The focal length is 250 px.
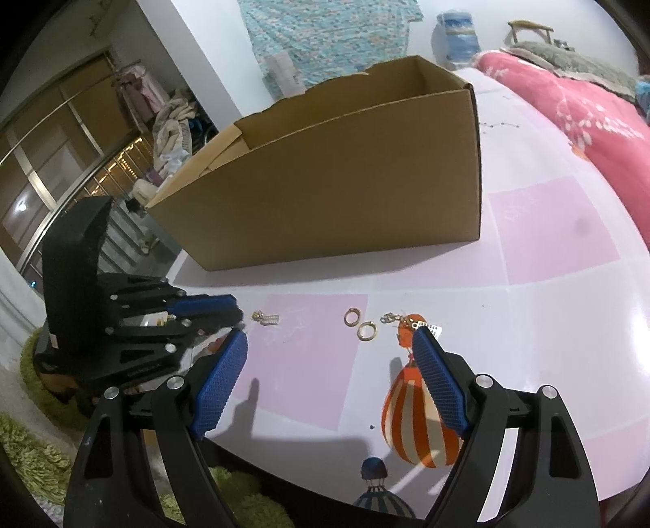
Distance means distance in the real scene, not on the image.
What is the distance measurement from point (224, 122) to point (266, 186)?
1807mm

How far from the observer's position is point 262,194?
165mm

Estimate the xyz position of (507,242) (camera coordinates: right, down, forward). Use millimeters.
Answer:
(128, -18, 151)

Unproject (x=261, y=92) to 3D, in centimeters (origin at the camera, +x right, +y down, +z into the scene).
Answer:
(-56.3, -137.3, 155.6)

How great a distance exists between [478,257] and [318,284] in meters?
0.13

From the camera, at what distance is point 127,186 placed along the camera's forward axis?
1758 millimetres

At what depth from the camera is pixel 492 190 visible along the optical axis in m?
0.18

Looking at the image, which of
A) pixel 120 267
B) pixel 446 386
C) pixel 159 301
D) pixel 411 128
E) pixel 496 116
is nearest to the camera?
pixel 446 386

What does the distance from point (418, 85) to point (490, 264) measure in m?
0.24

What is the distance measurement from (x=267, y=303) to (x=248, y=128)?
0.932ft

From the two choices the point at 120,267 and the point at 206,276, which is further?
the point at 120,267

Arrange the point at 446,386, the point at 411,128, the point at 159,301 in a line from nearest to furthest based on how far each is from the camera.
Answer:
the point at 446,386
the point at 411,128
the point at 159,301

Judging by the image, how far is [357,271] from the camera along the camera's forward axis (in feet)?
0.64

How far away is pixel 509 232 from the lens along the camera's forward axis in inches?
6.06

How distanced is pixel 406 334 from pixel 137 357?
0.576ft

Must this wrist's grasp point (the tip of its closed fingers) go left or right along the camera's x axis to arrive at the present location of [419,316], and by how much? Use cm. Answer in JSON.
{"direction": "right", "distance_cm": 5.4}

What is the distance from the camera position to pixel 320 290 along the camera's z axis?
198mm

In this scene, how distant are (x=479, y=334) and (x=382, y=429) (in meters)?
0.08

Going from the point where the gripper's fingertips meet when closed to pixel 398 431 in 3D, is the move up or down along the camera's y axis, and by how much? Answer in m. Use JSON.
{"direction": "down", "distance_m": 0.054}

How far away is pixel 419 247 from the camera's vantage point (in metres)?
0.18

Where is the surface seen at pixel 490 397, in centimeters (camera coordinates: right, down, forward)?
(5.1, 4.2, 6.1)

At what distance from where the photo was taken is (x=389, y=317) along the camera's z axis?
16.0 cm

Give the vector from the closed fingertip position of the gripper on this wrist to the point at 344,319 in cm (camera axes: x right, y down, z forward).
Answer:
(0.7, 0.0, 4.4)

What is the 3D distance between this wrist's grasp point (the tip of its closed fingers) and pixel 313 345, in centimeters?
4.8

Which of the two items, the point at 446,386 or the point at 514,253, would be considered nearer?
the point at 446,386

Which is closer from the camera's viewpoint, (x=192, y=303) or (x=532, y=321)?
(x=532, y=321)

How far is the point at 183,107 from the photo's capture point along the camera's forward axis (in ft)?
4.66
